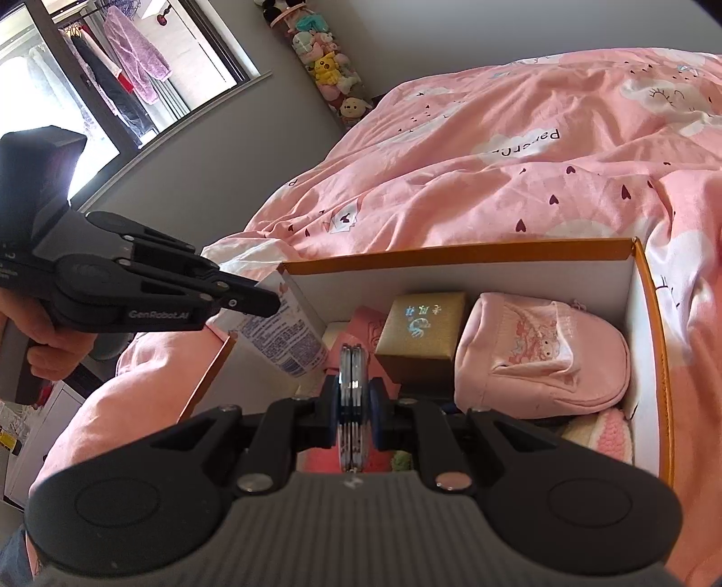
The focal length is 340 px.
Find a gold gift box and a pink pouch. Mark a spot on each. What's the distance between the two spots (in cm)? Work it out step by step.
Gold gift box: at (422, 328), depth ≈ 23.2 cm
Pink pouch: at (530, 357), depth ≈ 18.6 cm
Gap across the image ≈ 6.3 cm
Depth gap = 23.2 - 18.6 = 4.6 cm
Straight-line distance = √(gap across the image² + depth gap²) = √(6.3² + 4.6²) = 7.8 cm
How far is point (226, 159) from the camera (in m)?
1.463
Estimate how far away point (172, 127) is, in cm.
126.1
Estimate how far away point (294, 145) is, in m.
1.761
